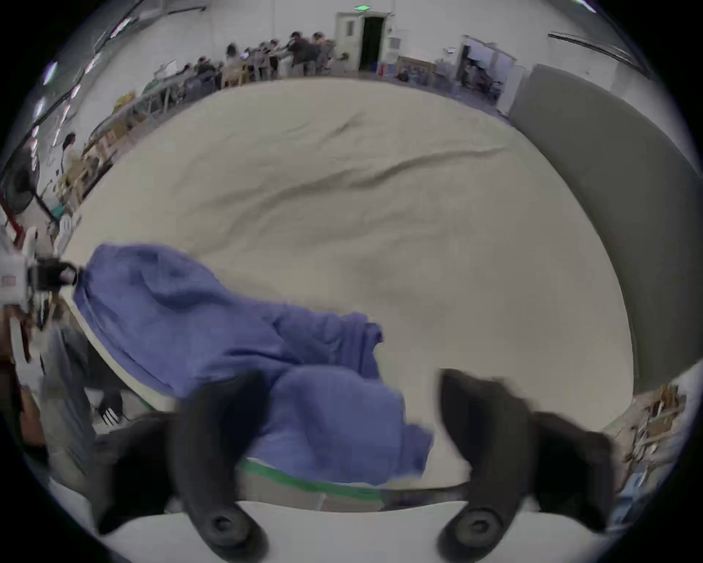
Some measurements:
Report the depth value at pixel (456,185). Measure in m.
That's 0.303 meters.
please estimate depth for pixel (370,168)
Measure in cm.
Its depth is about 29.9 centimeters.
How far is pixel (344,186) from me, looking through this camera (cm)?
That's 27.4 centimeters.
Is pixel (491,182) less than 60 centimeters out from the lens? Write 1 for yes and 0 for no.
1
